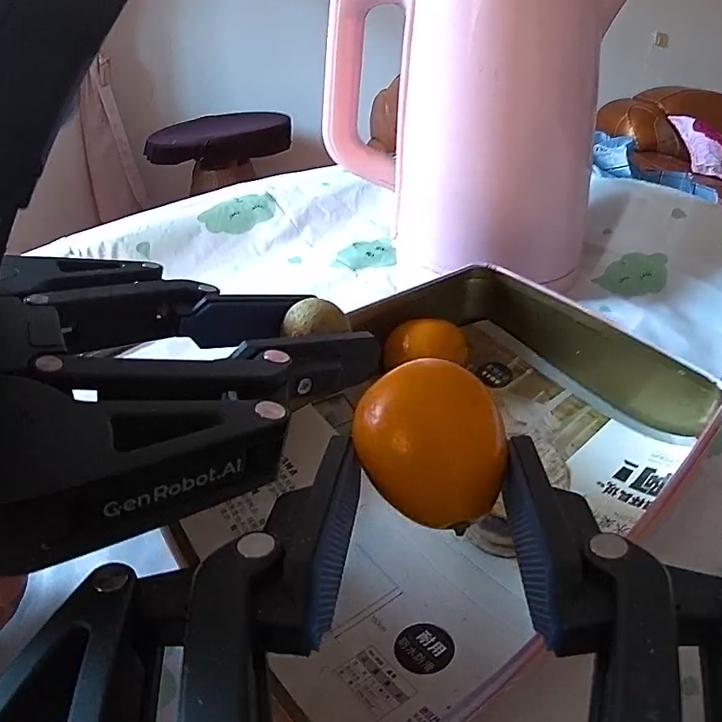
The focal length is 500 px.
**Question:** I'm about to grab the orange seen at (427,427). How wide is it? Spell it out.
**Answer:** three centimetres

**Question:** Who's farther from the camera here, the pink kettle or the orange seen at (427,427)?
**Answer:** the pink kettle

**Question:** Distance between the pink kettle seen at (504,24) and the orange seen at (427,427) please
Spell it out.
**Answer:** twenty-three centimetres

